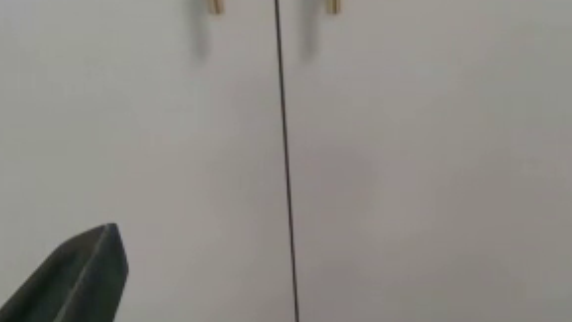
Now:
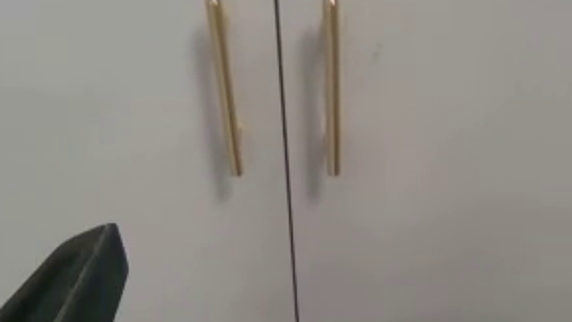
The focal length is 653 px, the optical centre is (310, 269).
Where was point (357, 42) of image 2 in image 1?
out of view
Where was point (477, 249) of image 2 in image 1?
[501, 129]
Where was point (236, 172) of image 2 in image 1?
[215, 13]
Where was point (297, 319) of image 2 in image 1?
[291, 221]
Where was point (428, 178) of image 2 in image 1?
[445, 30]
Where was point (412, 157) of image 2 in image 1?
out of view
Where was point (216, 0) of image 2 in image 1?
out of view
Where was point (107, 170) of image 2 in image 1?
[64, 18]
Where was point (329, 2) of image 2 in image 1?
out of view
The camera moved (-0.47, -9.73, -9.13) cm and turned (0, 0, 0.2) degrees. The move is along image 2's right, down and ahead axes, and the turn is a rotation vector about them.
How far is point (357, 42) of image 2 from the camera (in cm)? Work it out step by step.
Same point in image 1: out of view, so can't triangulate
Depth ≈ 48.4 cm
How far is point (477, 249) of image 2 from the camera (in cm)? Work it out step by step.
Same point in image 1: (501, 129)
Lens distortion: small
Corrected for the turn = (501, 129) rotated by (0, 0, -0.2) degrees = (501, 128)
Parallax in y = 128 - 249 = -121 px
Pixels from centre = 128 - 269 = -141 px
Depth = (focal length × move down - pixels from centre × move ahead) / parallax = (653 × (-9.73) - (-141) × (-9.13)) / (-121) = (-6353.69 - 1287.33) / (-121) = -7641.02 / (-121) = 63.1 cm
